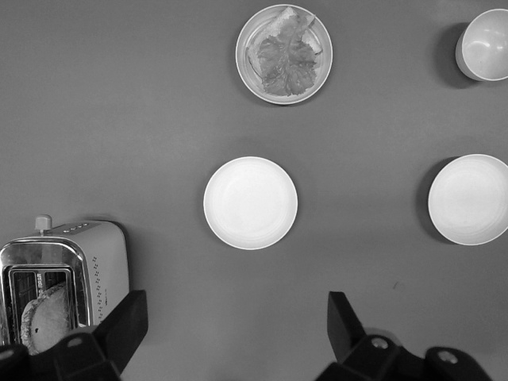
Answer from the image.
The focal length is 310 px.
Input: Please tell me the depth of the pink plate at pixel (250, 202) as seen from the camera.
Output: ~675mm
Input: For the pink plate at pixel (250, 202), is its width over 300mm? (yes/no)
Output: no
